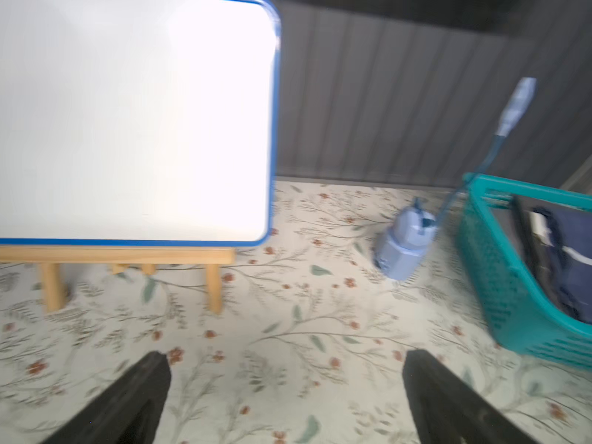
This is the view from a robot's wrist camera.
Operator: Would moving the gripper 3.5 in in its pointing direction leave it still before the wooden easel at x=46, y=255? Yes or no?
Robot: yes
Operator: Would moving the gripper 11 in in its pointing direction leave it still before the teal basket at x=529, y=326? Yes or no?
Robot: no
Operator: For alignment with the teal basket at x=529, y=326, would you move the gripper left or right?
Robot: right
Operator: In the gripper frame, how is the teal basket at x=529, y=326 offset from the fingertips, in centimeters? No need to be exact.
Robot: right 26 cm / down 13 cm / forward 13 cm
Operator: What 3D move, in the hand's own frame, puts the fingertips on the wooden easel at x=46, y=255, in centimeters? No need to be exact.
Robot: left 23 cm / down 5 cm / forward 14 cm
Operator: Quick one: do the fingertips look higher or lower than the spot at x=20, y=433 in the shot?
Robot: higher
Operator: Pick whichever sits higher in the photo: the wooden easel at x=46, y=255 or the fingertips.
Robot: the wooden easel at x=46, y=255
